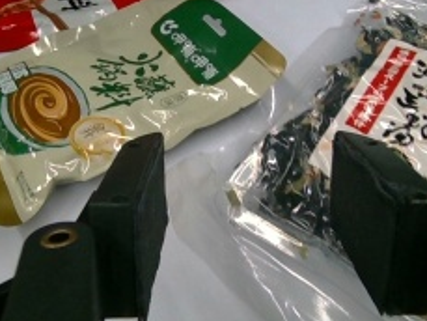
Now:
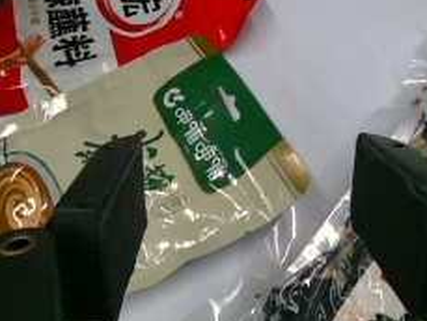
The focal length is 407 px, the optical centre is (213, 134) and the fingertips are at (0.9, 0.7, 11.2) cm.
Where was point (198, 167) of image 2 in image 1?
[195, 72]
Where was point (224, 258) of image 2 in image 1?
[225, 126]
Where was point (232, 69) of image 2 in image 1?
[216, 2]
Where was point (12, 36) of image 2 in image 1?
out of view
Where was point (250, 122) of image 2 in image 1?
[235, 34]
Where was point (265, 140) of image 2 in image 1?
[248, 44]
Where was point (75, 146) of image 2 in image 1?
[89, 61]
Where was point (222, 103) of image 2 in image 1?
[210, 25]
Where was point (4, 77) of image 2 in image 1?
[18, 17]
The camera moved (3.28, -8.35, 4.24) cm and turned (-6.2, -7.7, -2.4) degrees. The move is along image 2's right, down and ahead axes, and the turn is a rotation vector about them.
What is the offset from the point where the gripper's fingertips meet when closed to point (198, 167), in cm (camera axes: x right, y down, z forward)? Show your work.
Match in image 1: (195, 72)
Lens distortion: small
Without the rotation = (195, 72) rotated by (6.2, 7.7, 2.4) degrees = (254, 26)
Shift in y = 26 - 167 = -141 px
Pixels from centre = 26 - 134 = -108 px
Depth = (focal length · move down - pixels from centre · move ahead) / shift = (407 · (-8.35) - (-108) · 4.24) / (-141) = (-3398.45 - (-457.92)) / (-141) = -2940.53 / (-141) = 20.9 cm
Right of the camera = (x - centre x) · depth / focal length = (198 - 213) · 20.9 / 407 = -0.8 cm
Down from the camera = (y - centre y) · depth / focal length = (167 - 134) · 20.9 / 407 = 1.7 cm
Offset = (right, down, depth) - fingertips = (-0.8, 1.7, 20.9) - (0.9, 0.7, 11.2) = (-1.7, 1.0, 9.7) cm
Between the fingers? no
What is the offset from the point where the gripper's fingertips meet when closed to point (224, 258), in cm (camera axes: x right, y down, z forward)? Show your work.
Match in image 1: (225, 126)
Lens distortion: small
Without the rotation = (225, 126) rotated by (6.2, 7.7, 2.4) degrees = (282, 83)
Shift in y = 83 - 258 = -175 px
Pixels from centre = 83 - 134 = -51 px
Depth = (focal length · move down - pixels from centre · move ahead) / shift = (407 · (-8.35) - (-51) · 4.24) / (-175) = (-3398.45 - (-216.24)) / (-175) = -3182.21 / (-175) = 18.2 cm
Right of the camera = (x - centre x) · depth / focal length = (224 - 213) · 18.2 / 407 = 0.5 cm
Down from the camera = (y - centre y) · depth / focal length = (258 - 134) · 18.2 / 407 = 5.5 cm
Offset = (right, down, depth) - fingertips = (0.5, 5.5, 18.2) - (0.9, 0.7, 11.2) = (-0.4, 4.8, 7.0) cm
Between the fingers? no
